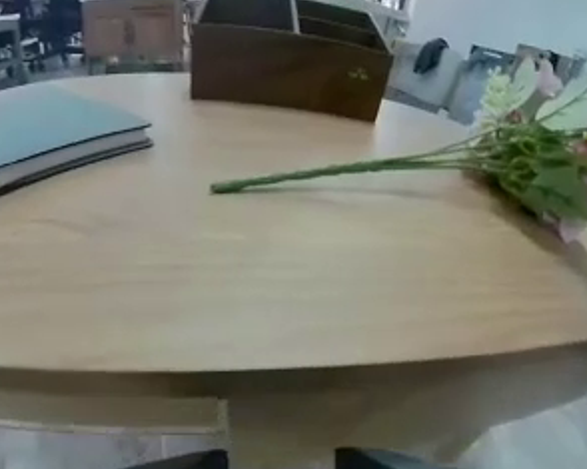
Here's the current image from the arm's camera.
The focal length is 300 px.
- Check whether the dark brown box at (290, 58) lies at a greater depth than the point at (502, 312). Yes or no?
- Yes.
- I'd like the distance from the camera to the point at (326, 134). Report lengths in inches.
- 9.6 inches.
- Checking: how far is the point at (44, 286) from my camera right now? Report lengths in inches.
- 2.9 inches.
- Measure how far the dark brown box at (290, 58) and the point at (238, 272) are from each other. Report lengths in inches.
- 10.1 inches.
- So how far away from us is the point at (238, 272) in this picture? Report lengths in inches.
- 3.7 inches.
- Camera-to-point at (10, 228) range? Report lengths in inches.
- 3.6 inches.
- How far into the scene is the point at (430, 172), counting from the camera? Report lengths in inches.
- 8.6 inches.
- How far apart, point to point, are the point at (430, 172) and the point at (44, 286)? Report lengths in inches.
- 9.3 inches.
